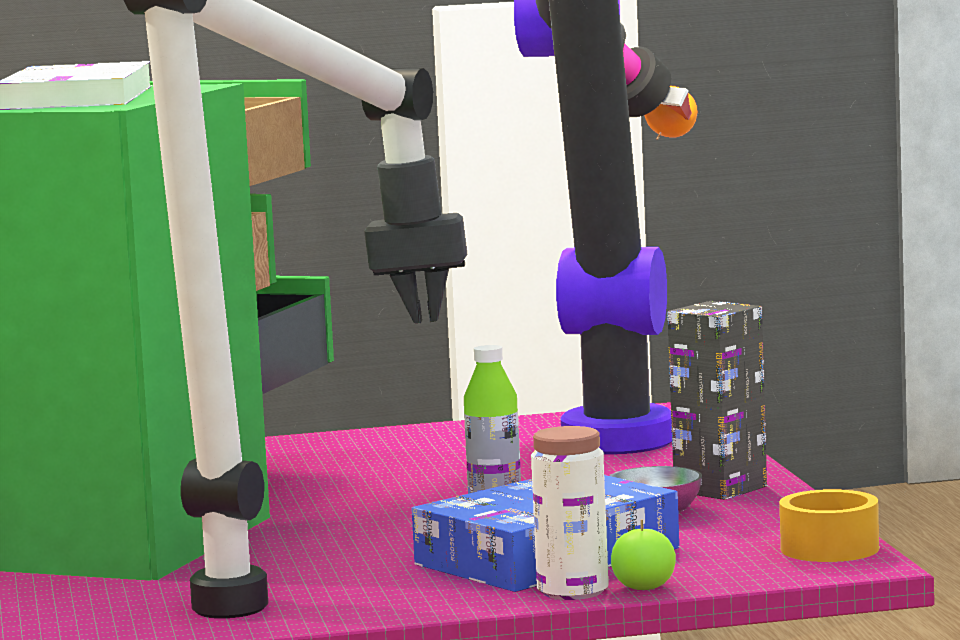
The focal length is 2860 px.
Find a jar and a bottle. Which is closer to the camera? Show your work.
Jar: at (569, 512), depth: about 261.5 cm
Bottle: at (491, 423), depth: about 296.9 cm
Compare the depths: 261.5 < 296.9
Closer: jar
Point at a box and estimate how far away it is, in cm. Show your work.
Pixel: (718, 396)
Edge pixels: (714, 301), (721, 498)
Span in the image = sqrt((721 - 714)^2 + (498 - 301)^2) = 197 px
Actual span: about 20.7 cm
Depth = focal length * actual span / span in the image = 2860 * 20.7 / 197 = 300.5 cm
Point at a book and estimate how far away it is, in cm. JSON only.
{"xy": [74, 85], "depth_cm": 276.2}
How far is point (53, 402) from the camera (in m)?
2.779
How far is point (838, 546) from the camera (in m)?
2.721
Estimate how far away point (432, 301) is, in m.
3.040
